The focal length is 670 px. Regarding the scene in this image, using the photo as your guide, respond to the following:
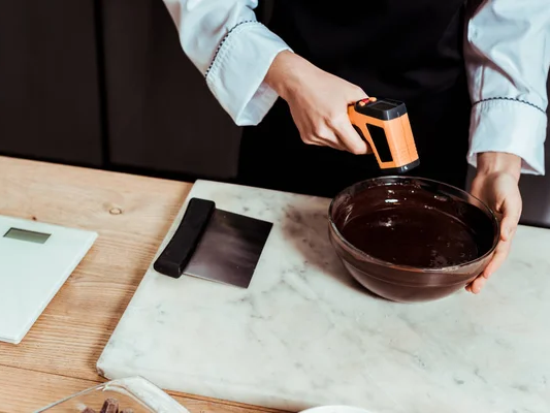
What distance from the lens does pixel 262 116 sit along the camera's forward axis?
99 centimetres

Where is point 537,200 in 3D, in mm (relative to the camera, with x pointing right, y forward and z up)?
(663, 1680, 14)

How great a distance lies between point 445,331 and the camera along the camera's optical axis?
2.57ft

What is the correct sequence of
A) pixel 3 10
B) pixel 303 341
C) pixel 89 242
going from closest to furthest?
pixel 303 341 < pixel 89 242 < pixel 3 10

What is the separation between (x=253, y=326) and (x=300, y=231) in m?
0.21

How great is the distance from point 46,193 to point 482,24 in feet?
2.35

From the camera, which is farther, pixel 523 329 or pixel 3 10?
pixel 3 10

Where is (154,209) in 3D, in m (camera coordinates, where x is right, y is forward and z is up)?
(-0.18, 0.99, 0.00)

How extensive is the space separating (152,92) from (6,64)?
396 millimetres

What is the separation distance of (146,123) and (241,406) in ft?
3.88

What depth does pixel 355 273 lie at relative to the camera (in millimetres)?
794

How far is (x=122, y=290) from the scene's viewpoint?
2.74 feet

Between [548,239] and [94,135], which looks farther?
[94,135]

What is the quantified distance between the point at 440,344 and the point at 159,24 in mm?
1141

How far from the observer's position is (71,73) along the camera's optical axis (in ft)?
5.67

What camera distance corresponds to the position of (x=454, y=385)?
0.71 m

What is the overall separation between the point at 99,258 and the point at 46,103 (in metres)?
1.05

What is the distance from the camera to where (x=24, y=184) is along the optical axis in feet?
3.35

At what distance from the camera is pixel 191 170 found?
5.94 ft

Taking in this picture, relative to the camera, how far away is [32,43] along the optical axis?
67.2 inches

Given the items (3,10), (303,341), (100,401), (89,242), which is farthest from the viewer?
(3,10)

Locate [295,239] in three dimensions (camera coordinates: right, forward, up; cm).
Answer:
(3, 93, -5)

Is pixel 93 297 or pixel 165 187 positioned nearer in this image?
pixel 93 297
